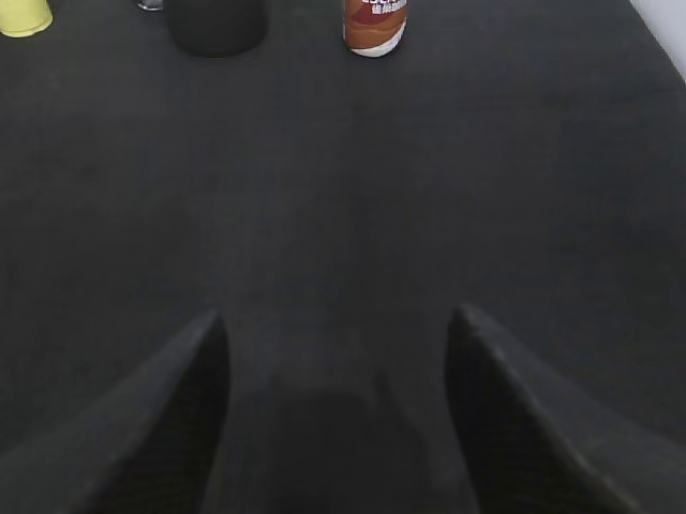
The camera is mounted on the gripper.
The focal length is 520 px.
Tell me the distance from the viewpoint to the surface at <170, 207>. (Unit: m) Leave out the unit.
0.308
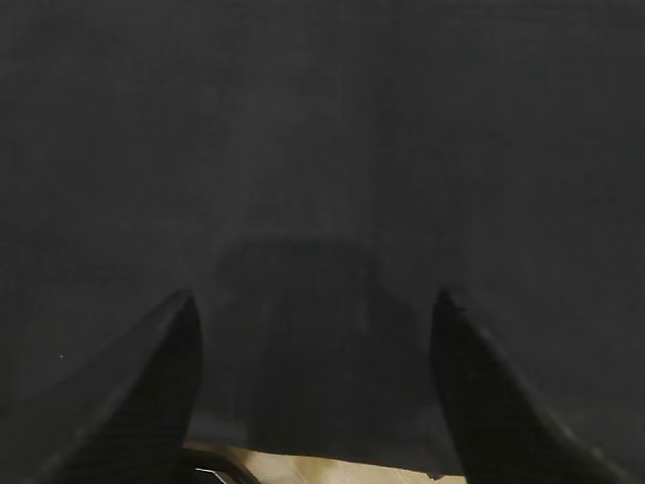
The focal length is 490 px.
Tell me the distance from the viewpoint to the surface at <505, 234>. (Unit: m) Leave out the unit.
0.233
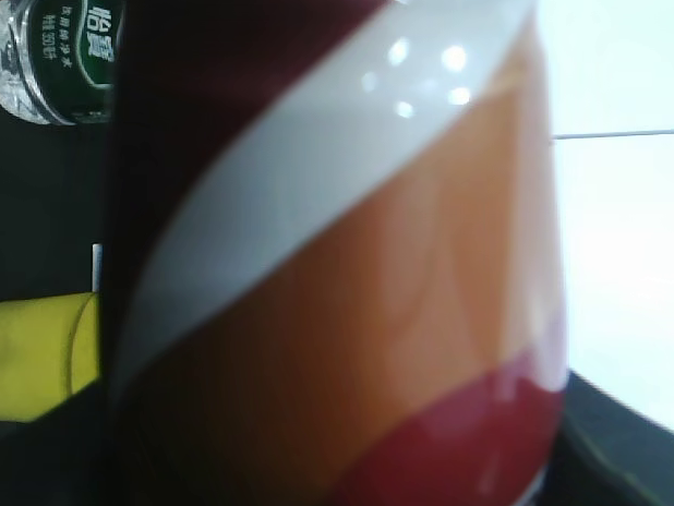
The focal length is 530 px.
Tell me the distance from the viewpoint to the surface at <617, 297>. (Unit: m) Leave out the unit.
0.308
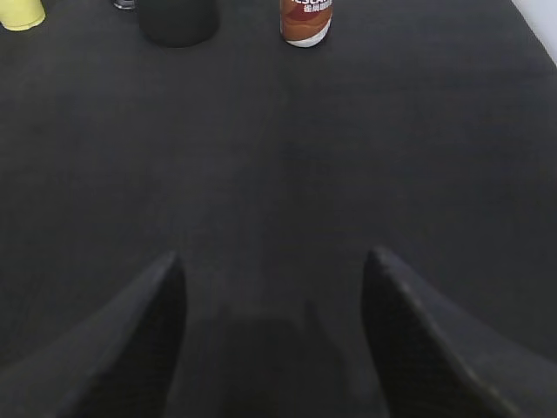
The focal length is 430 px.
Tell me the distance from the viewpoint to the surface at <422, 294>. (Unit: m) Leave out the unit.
0.088
